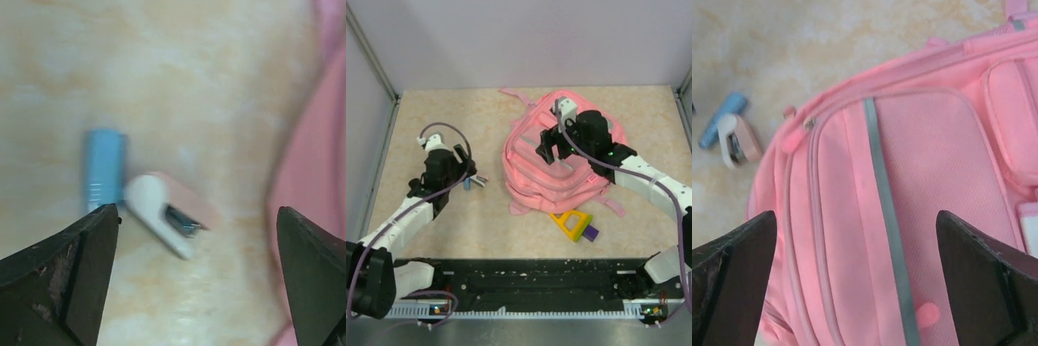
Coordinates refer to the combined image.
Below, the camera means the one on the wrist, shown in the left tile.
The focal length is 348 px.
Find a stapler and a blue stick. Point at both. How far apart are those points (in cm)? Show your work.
Stapler: pixel (170, 215), depth ≈ 22.9 cm
Blue stick: pixel (104, 167), depth ≈ 22.4 cm
Difference in the image plane ≈ 5.3 cm
Depth difference = 22.9 - 22.4 = 0.5 cm
Straight-line distance = sqrt(difference in the image plane^2 + depth difference^2) = sqrt(5.3^2 + 0.5^2) = 5.3 cm
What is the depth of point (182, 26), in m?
0.272
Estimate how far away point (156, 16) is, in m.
0.264
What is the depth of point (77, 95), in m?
0.236
